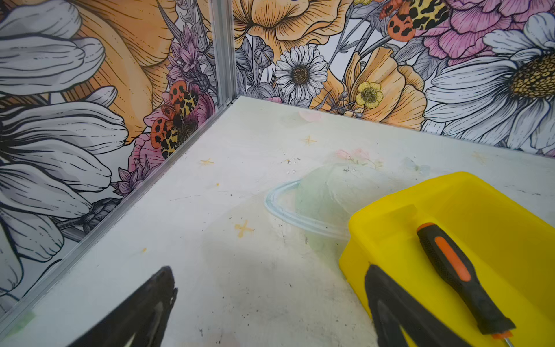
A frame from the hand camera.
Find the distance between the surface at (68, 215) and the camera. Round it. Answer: roughly 25cm
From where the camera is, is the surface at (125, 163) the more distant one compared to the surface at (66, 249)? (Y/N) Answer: Y
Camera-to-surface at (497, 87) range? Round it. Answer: roughly 37cm
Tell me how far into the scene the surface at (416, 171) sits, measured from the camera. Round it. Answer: roughly 35cm
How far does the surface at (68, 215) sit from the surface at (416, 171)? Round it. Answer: roughly 53cm
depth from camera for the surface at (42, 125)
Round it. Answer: roughly 20cm
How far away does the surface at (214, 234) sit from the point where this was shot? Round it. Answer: roughly 24cm
